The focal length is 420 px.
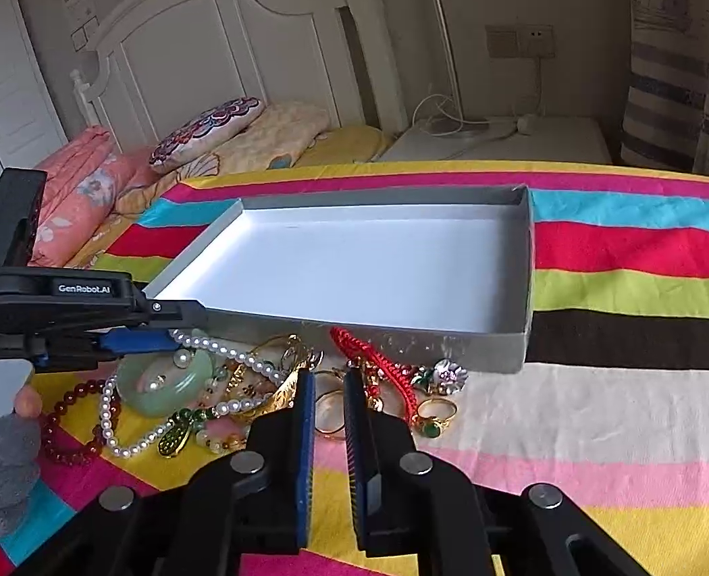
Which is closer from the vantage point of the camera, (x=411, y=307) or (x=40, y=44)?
(x=411, y=307)

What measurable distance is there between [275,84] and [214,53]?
26.6 centimetres

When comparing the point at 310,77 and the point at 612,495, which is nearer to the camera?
the point at 612,495

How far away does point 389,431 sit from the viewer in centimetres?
9.4

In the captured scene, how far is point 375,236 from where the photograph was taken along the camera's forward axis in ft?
1.191

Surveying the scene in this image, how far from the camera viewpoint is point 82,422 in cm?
25.6

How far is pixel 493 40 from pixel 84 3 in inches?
68.17

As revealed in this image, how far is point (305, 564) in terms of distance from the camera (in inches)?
6.25

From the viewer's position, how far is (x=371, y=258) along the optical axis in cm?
33.8

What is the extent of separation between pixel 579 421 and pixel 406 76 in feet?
3.561

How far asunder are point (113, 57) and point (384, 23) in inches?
46.64

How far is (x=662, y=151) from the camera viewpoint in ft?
1.906

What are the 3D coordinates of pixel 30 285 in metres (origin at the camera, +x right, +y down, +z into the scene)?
(-0.146, 0.000, 0.147)

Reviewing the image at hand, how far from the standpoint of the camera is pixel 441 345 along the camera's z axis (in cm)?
22.6

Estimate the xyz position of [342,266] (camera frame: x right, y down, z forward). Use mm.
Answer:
(-9, -17, 337)

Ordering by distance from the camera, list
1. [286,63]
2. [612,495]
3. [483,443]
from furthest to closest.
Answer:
[286,63], [483,443], [612,495]

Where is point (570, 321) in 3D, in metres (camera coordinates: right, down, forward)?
(0.138, 0.021, 0.238)

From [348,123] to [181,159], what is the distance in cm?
50.3

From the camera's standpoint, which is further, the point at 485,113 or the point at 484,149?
the point at 485,113

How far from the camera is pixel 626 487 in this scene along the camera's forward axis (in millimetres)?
149

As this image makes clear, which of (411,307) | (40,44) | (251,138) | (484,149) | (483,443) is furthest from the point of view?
(40,44)

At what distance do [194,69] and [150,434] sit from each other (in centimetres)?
141.0

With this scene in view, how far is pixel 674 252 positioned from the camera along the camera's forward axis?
259mm
